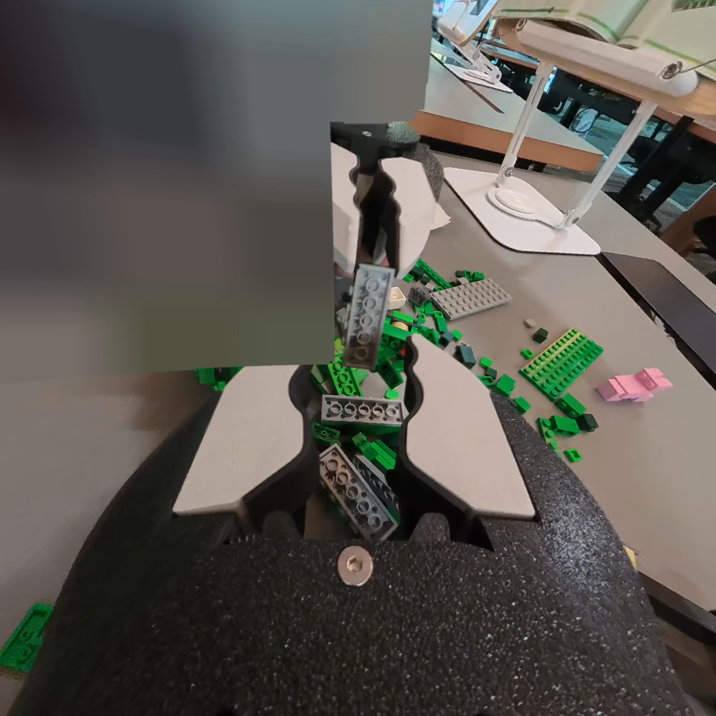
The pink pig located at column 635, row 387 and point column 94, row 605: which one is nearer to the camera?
Point column 94, row 605 is in front.
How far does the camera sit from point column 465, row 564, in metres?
Point column 465, row 564 sits about 0.049 m away.
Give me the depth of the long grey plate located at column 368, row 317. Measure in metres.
Maybe 0.129 m.
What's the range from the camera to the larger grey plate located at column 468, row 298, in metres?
0.274 m or so.
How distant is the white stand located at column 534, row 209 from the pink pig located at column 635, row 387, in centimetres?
It's about 31.4 cm.
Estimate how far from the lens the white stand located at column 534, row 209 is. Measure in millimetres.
431 mm from the camera.
